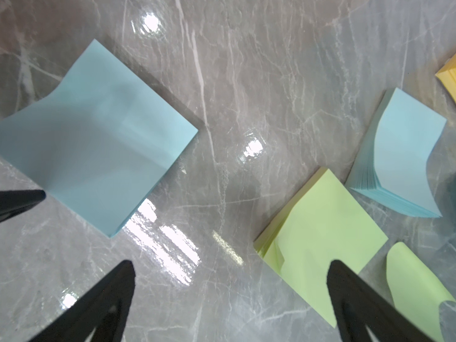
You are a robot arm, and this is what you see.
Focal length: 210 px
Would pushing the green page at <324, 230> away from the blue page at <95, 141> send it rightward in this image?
Yes
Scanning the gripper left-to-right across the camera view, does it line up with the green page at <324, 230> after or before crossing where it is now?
After
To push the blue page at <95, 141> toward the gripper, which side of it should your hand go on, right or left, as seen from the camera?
Left
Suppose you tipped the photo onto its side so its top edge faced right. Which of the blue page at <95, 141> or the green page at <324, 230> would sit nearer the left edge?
The green page
